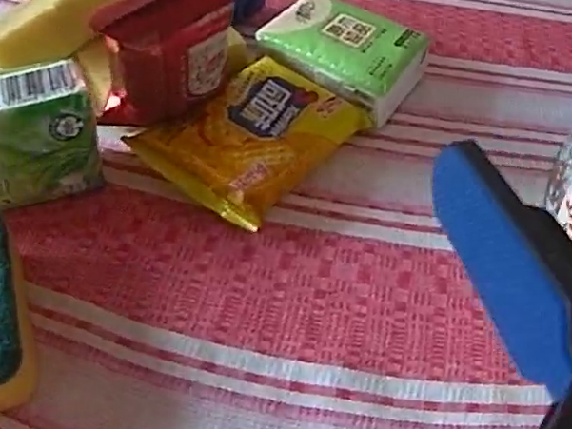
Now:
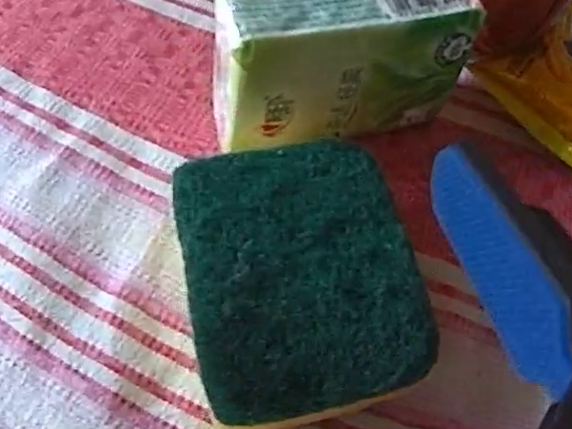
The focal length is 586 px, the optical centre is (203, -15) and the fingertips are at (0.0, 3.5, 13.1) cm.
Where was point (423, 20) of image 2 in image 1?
[25, 106]
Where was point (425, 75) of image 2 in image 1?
[51, 150]
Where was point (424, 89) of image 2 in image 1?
[62, 161]
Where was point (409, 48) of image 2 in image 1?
[21, 130]
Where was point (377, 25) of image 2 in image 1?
out of view
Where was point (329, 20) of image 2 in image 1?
out of view
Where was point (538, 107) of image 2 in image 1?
[190, 169]
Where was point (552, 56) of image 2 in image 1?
[208, 122]
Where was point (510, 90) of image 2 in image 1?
[163, 156]
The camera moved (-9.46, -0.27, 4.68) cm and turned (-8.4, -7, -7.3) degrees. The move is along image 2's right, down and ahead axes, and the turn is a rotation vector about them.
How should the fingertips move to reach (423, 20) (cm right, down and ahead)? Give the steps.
Match in image 1: (25, 106)
Lens distortion: small
Corrected for the turn = (25, 106) rotated by (8.4, 7, 7.3) degrees = (95, -2)
Disparity in x = 95 − 423 = -328 px
Pixels from centre = 95 − 203 = -108 px
Depth = (focal length × move right − pixels from centre × move ahead) ÷ disparity = (586 × (-9.46) − (-108) × 4.68) ÷ (-328) = (-5543.56 − (-505.44)) ÷ (-328) = -5038.12 ÷ (-328) = 15.4 cm
Right of the camera ≈ 6.1 cm
Down from the camera ≈ 1.0 cm
From the fingertips = (right, down, depth) − fingertips = (6.1, 1.0, 15.4) − (0.0, 3.5, 13.1) = (6.1, -2.5, 2.3) cm
If I closed now, would that point be between the fingertips? no
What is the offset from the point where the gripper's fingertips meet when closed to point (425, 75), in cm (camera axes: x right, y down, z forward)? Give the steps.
Match in image 1: (51, 150)
Lens distortion: noticeable, but triangulation still works here
Corrected for the turn = (51, 150) rotated by (8.4, 7, 7.3) degrees = (115, 43)
Disparity in x = 115 − 425 = -310 px
Pixels from centre = 115 − 203 = -88 px
Depth = (focal length × move right − pixels from centre × move ahead) ÷ disparity = (586 × (-9.46) − (-88) × 4.68) ÷ (-310) = (-5543.56 − (-411.84)) ÷ (-310) = -5131.72 ÷ (-310) = 16.6 cm
Right of the camera ≈ 6.7 cm
Down from the camera ≈ 2.7 cm
From the fingertips = (right, down, depth) − fingertips = (6.7, 2.7, 16.6) − (0.0, 3.5, 13.1) = (6.7, -0.8, 3.5) cm
If I closed now, would that point be between the fingertips? no
